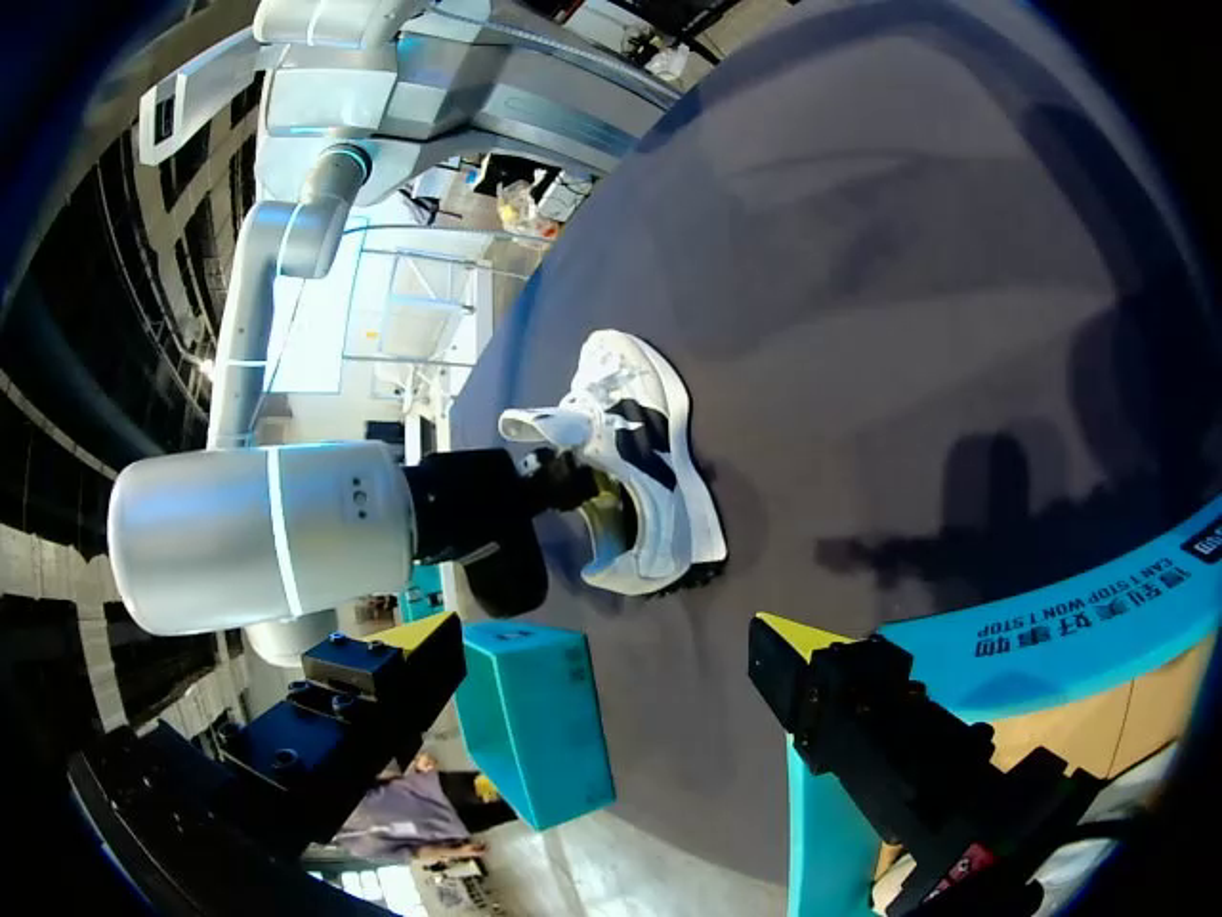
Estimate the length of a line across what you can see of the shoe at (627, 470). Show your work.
Physical size ≈ 20.9 cm
Edges: (574, 377), (687, 575)
Size in pixels = sqrt((687 - 574)^2 + (575 - 377)^2) = 228 px
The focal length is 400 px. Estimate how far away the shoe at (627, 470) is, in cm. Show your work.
Distance = focal length * physical size / size in pixels = 400 * 20.9 / 228 = 36.7 cm
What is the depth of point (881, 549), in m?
0.233
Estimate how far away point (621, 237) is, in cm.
48.0
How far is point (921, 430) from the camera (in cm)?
21.1
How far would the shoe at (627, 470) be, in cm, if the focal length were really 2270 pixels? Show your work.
Distance = focal length * physical size / size in pixels = 2270 * 20.9 / 228 = 208.1 cm
